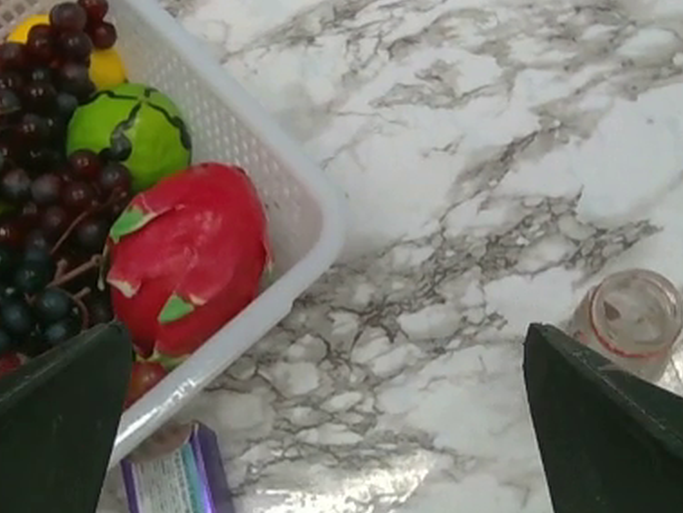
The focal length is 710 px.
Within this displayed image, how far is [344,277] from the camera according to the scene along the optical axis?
0.481m

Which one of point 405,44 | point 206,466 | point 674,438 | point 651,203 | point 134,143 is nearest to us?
point 674,438

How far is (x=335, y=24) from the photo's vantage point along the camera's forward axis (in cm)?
55.7

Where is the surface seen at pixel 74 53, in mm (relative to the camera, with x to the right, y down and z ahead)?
(-175, -133, 464)

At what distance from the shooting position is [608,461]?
3.97 inches

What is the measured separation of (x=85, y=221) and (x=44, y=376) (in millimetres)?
331

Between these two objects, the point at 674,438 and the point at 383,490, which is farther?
the point at 383,490

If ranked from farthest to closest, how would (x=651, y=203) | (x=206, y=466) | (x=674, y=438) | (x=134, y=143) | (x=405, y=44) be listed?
(x=405, y=44), (x=651, y=203), (x=134, y=143), (x=206, y=466), (x=674, y=438)

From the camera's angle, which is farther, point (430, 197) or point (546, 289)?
point (430, 197)

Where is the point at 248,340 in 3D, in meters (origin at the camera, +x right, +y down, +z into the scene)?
(-0.048, 0.043, 0.366)

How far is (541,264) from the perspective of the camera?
18.38 inches

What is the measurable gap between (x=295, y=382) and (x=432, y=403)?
0.089m

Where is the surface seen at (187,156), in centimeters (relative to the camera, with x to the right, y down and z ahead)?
(-10.2, -6.6, 47.1)

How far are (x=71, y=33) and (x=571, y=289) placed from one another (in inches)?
14.49

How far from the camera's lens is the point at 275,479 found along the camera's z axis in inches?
17.33

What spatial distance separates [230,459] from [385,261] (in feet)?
0.537

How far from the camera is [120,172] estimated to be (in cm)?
43.2

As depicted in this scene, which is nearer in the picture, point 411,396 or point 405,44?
point 411,396

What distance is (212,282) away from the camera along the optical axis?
39.7 centimetres

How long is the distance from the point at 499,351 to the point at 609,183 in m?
0.142

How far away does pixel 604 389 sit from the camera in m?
0.104

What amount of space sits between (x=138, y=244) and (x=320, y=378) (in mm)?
145

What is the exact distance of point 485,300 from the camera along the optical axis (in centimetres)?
46.3
